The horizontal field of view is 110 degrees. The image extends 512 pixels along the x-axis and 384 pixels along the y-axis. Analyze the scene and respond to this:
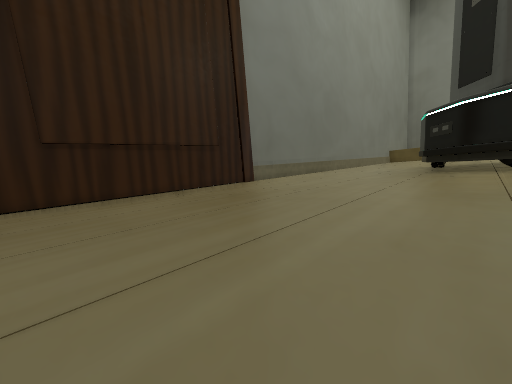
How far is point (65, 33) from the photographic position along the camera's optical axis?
1.853 ft

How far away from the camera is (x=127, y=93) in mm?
669

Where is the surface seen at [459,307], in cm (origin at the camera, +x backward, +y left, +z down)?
(-8.3, -9.3, 5.3)

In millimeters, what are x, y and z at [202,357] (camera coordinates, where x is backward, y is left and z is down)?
(-70, 21, 64)

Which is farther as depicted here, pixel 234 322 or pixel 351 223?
pixel 351 223

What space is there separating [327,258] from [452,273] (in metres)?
0.068

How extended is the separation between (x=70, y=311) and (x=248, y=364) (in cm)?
10.8

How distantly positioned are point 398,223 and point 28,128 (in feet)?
3.003

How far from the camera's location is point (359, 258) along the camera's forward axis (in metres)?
0.131

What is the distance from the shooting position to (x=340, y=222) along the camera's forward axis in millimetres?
212

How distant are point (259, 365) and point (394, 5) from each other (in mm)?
4019

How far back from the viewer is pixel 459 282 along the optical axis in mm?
98

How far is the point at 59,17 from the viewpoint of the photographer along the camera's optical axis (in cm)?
55.5

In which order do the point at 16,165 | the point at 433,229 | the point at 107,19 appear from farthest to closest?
the point at 107,19, the point at 16,165, the point at 433,229

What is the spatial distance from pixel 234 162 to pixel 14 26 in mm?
791

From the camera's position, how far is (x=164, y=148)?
761mm

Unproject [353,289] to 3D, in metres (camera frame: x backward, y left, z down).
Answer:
(-0.100, -0.054, 0.054)

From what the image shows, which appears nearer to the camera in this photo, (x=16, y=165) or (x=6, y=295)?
(x=6, y=295)

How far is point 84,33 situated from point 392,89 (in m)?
3.336

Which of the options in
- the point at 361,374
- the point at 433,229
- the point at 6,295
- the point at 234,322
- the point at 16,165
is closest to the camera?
the point at 361,374

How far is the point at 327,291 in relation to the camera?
10.0 centimetres

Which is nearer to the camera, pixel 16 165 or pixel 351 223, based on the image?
pixel 351 223

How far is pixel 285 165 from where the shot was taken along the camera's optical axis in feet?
4.086
